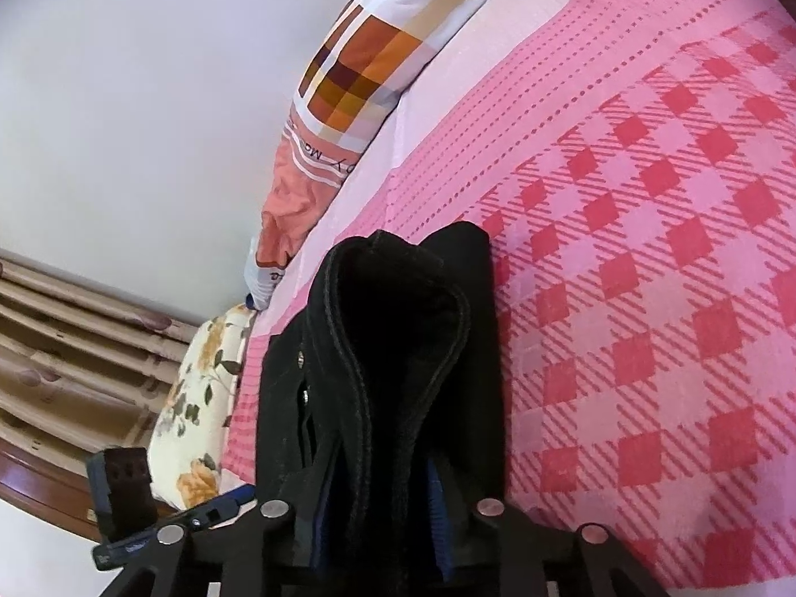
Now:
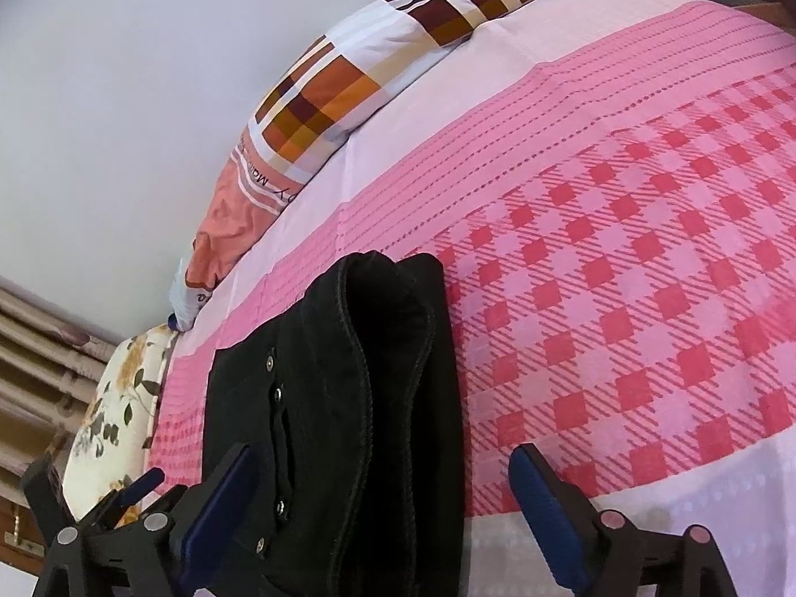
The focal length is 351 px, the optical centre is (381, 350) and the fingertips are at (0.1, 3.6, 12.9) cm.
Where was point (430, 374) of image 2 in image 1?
[461, 386]
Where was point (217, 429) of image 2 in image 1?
[264, 421]
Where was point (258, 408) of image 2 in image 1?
[291, 408]
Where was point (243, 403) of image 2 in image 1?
[281, 398]
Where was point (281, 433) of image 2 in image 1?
[307, 442]
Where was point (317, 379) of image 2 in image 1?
[327, 388]
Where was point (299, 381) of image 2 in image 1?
[320, 385]
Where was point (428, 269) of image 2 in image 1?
[469, 243]
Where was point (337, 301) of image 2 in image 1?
[326, 306]
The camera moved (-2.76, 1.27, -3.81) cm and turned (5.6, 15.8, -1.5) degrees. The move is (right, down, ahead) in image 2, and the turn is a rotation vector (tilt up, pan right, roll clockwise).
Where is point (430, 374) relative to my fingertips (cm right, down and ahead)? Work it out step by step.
Same point in image 1: (461, 386)
Lens distortion: small
Corrected for the turn = (461, 386) rotated by (-5.6, -15.8, 1.5) degrees = (362, 421)
Disparity in x = 362 − 430 = -68 px
Pixels from centre = 362 − 381 = -19 px
Depth = (focal length × move right − pixels from centre × move ahead) / disparity = (351 × (-2.76) − (-19) × (-3.81)) / (-68) = (-968.76 − 72.39) / (-68) = -1041.15 / (-68) = 15.3 cm
Right of the camera = (x − centre x) × depth / focal length = (430 − 381) × 15.3 / 351 = 2.1 cm
Down from the camera = (y − centre y) × depth / focal length = (374 − 350) × 15.3 / 351 = 1.0 cm
From the fingertips = (right, down, depth) − fingertips = (2.1, 1.0, 15.3) − (0.1, 3.6, 12.9) = (2.0, -2.6, 2.4) cm
Between the fingers? no
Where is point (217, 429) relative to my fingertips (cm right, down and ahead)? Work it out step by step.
Same point in image 1: (264, 421)
Lens distortion: too large to triangulate
Estimated depth ≈ 26.4 cm
Right of the camera ≈ -13.6 cm
Down from the camera ≈ 6.5 cm
From the fingertips = (right, down, depth) − fingertips = (-13.6, 6.5, 26.4) − (0.1, 3.6, 12.9) = (-13.7, 2.9, 13.5) cm
Between the fingers? no
